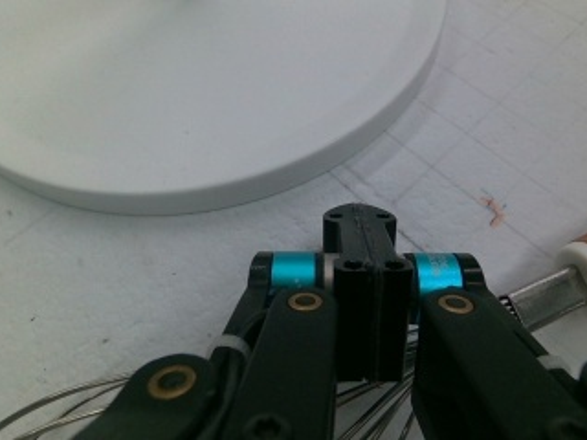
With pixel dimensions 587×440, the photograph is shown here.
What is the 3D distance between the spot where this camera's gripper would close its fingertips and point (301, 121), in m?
0.046

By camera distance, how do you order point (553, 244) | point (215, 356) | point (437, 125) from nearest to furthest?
point (215, 356) → point (553, 244) → point (437, 125)

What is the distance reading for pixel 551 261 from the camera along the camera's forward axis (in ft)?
0.374

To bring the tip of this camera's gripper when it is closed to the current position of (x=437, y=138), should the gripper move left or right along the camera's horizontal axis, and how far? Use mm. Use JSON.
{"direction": "right", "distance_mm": 34}

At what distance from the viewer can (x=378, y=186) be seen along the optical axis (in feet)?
0.426

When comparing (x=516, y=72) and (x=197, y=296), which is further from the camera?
(x=516, y=72)

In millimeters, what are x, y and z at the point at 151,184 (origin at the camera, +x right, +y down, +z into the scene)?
(-43, -11, 125)

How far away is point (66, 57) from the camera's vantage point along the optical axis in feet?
0.500

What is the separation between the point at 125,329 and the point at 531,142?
143 millimetres

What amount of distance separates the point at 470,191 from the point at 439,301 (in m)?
0.071

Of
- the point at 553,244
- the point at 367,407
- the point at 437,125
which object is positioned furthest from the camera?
the point at 437,125

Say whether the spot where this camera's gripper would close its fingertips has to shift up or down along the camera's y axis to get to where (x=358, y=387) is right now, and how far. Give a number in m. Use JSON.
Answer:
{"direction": "down", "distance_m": 0.032}

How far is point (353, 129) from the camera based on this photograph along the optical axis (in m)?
0.129

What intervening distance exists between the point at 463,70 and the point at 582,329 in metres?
0.099

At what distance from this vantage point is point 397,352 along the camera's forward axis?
0.246ft

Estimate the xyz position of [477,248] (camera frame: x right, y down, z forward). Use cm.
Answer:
(5.6, 0.9, 11.7)

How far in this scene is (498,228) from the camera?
120 mm

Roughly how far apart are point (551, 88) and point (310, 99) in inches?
3.58

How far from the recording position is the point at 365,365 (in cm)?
7.6

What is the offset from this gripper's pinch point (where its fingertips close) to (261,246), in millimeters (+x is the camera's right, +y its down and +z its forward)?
(-26, 1, 11)

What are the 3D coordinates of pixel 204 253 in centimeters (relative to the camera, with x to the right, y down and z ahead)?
(-2.7, 1.0, 12.4)

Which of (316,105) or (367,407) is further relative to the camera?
(316,105)

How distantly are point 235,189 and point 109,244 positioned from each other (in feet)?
0.143

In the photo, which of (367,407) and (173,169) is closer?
(367,407)

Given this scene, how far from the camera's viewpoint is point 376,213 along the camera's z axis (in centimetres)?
9.6

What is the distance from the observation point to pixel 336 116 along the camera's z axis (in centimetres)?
13.1

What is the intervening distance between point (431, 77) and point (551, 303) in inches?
3.56
